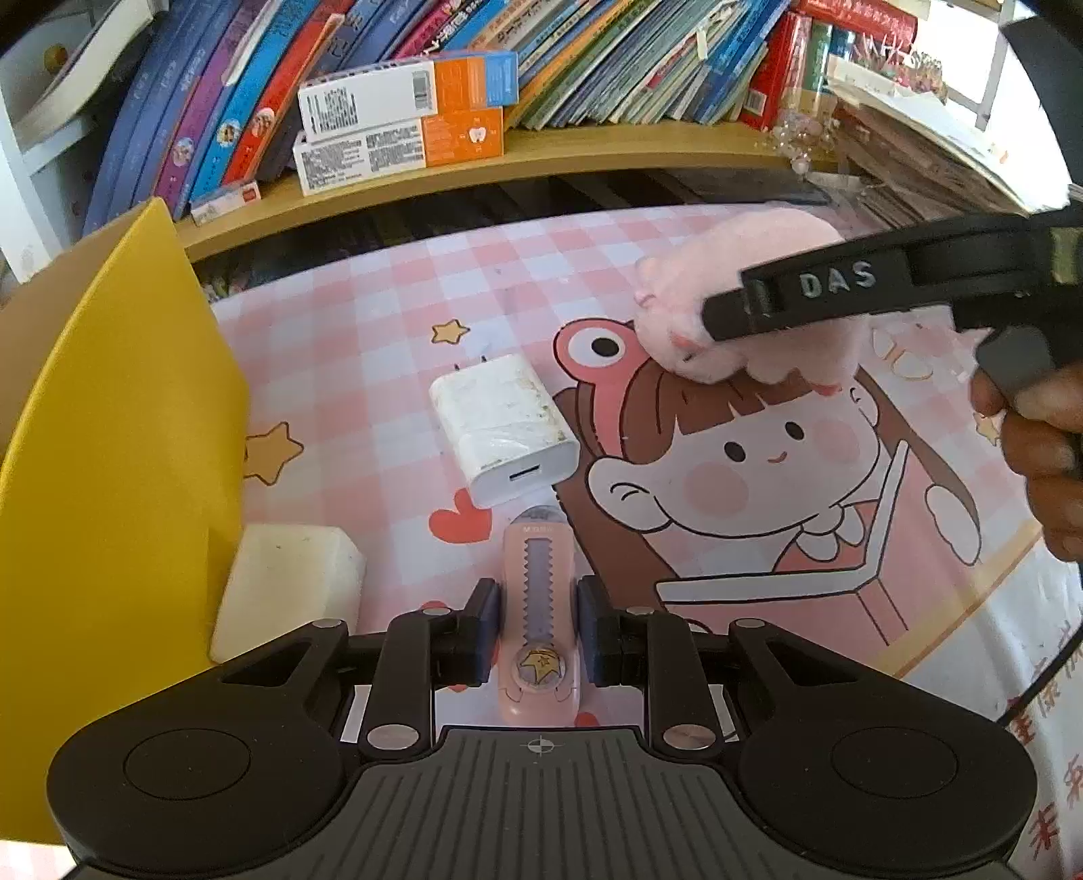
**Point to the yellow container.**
(x=122, y=441)

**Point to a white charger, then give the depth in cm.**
(x=503, y=429), 18 cm

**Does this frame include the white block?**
yes

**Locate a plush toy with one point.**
(x=738, y=250)

